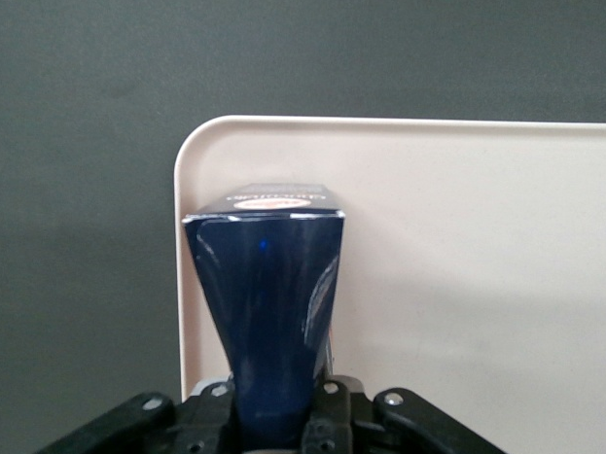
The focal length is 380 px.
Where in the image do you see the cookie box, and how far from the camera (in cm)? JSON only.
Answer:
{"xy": [270, 305], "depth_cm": 10.6}

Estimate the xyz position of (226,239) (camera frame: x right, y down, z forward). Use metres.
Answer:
(-0.021, 0.004, 0.105)

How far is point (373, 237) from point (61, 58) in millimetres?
208

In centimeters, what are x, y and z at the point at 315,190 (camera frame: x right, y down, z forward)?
(0.7, -2.1, 21.4)

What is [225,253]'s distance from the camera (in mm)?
105

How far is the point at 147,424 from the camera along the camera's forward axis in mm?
102

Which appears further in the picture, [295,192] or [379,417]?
[295,192]

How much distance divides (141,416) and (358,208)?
16.0 centimetres

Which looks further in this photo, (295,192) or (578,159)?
(578,159)

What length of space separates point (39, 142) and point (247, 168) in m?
0.123

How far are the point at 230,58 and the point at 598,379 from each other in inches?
12.19

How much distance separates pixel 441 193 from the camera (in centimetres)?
22.7

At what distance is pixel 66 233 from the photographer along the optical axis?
23.0 centimetres

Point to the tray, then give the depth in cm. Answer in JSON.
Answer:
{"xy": [461, 267], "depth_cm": 23.3}

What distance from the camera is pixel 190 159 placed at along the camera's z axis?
21.7 cm

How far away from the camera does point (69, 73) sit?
21.9cm

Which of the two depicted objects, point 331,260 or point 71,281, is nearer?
point 331,260

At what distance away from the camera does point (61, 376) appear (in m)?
0.240

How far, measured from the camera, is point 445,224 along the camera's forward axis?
0.753 ft
